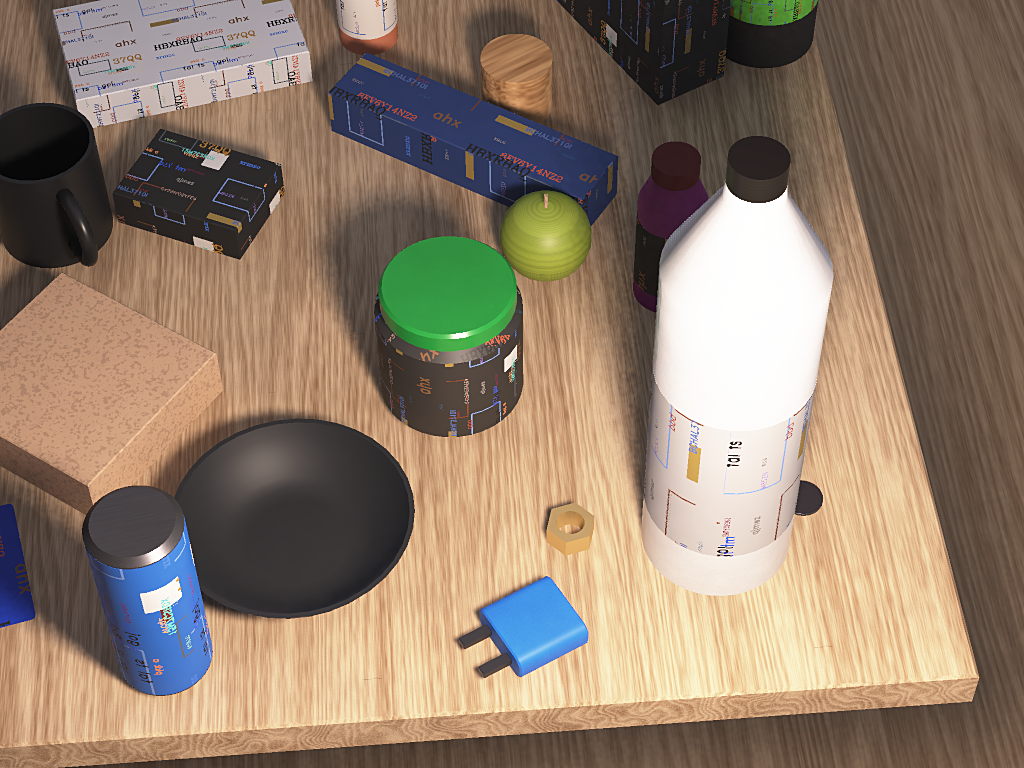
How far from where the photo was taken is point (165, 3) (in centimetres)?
151.0

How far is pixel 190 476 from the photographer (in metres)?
1.238

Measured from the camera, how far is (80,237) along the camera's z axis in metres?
1.329

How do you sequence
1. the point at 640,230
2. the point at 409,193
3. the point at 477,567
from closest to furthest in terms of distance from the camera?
the point at 477,567
the point at 640,230
the point at 409,193

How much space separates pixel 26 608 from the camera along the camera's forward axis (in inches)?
47.93

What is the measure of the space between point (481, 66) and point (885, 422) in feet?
1.240

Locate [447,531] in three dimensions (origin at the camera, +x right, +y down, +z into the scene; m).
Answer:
(-0.038, 0.088, 1.251)

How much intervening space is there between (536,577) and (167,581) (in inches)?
9.21

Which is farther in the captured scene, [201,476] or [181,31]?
[181,31]

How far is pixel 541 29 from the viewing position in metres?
1.533

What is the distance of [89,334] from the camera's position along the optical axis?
1301 millimetres

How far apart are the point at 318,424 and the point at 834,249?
1.220ft

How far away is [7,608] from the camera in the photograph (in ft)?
3.994

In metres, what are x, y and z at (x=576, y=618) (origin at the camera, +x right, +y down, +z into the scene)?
(0.036, 0.132, 1.189)

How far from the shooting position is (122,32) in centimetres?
149.1

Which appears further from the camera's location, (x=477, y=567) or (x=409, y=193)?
(x=409, y=193)

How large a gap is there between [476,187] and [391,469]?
0.854 feet
